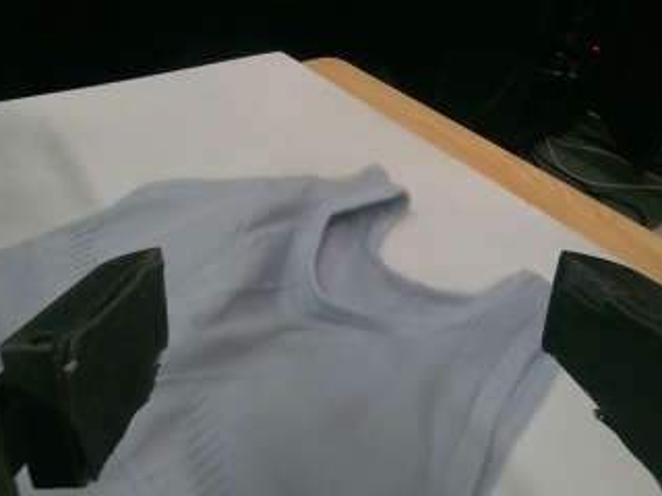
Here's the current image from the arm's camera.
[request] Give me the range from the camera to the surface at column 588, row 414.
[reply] Around 25.4 centimetres.
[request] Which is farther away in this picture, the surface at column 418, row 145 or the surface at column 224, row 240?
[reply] The surface at column 418, row 145.
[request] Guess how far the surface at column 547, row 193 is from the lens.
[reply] Around 45.9 centimetres.
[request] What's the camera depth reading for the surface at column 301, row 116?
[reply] Around 48.9 centimetres.
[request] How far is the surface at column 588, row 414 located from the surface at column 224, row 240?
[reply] Around 22.7 centimetres.
